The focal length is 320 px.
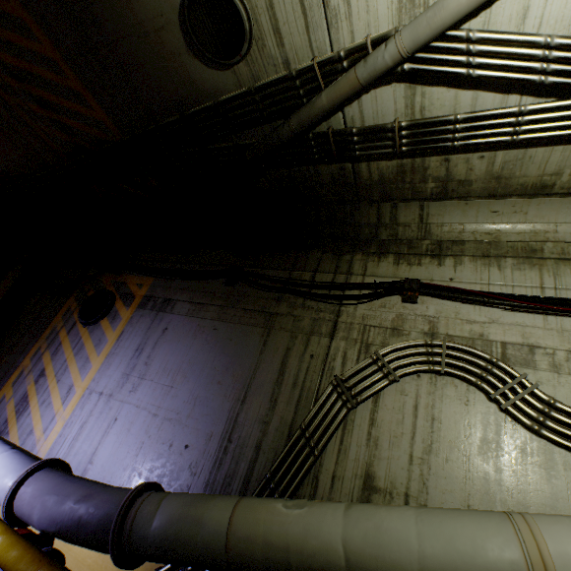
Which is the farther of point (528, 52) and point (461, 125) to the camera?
point (461, 125)

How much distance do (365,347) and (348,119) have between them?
2980mm

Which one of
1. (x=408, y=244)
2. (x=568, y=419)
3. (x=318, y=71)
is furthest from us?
(x=408, y=244)

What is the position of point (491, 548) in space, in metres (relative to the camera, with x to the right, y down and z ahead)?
(1.27, 1.62, 1.91)

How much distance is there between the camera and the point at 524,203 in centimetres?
428

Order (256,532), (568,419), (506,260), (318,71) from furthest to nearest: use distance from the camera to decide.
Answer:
(506,260) > (318,71) > (568,419) > (256,532)

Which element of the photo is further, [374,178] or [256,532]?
[374,178]

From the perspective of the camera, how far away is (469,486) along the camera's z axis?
304 cm

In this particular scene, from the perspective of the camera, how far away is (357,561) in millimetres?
2079

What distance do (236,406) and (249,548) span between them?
2037mm

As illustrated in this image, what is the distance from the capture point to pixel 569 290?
3774 mm

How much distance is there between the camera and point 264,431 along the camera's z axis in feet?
13.0

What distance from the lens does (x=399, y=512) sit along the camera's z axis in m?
2.23

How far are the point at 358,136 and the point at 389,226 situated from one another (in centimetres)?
159

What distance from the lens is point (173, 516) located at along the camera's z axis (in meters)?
2.60

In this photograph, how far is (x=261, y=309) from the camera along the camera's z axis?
5.10 metres

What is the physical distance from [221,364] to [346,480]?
2.31 metres

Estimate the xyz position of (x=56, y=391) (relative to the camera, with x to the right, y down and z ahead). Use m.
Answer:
(-3.99, 1.85, 5.50)

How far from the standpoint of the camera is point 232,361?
4.71m

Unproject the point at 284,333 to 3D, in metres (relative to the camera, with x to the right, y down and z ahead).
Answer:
(-0.02, 0.72, 4.71)

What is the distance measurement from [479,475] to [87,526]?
12.1 ft

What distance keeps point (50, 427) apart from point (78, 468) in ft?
3.45
